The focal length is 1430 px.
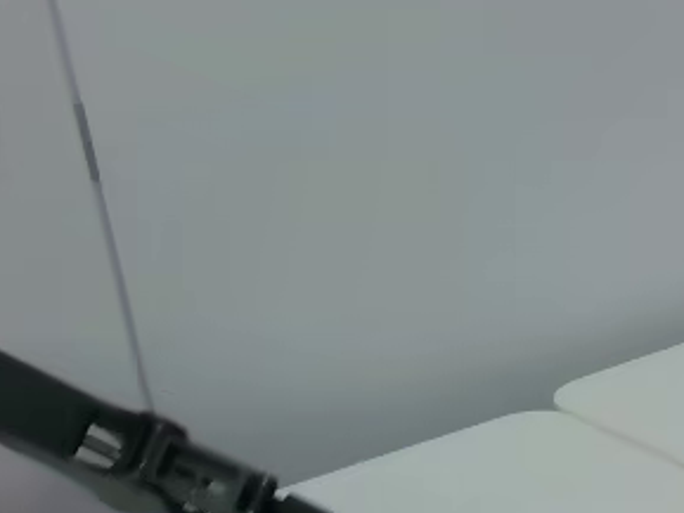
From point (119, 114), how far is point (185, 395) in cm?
16.1

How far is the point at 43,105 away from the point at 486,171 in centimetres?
25.5

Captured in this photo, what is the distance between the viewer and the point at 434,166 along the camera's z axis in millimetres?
815

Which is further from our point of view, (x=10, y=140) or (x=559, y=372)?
(x=559, y=372)

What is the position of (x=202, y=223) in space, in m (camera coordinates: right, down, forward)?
(-0.076, -0.018, 0.777)

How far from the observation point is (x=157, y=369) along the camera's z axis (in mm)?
785

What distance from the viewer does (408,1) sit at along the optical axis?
31.05 inches

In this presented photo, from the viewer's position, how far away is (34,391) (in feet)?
1.564

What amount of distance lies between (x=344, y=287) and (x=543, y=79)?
16.5 centimetres

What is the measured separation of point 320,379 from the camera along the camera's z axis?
81.8 cm

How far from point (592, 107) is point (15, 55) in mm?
332

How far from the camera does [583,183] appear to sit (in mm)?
849

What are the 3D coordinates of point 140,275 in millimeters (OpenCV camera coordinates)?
(-109, 10, 771)

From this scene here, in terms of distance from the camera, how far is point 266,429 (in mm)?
812

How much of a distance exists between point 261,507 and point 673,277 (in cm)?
44.7

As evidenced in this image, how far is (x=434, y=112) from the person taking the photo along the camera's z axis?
31.81 inches

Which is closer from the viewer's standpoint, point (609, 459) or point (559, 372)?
point (609, 459)

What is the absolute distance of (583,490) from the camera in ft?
2.267

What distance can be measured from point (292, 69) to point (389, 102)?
0.196 feet

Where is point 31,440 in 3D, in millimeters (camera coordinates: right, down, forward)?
(-104, 62, 476)
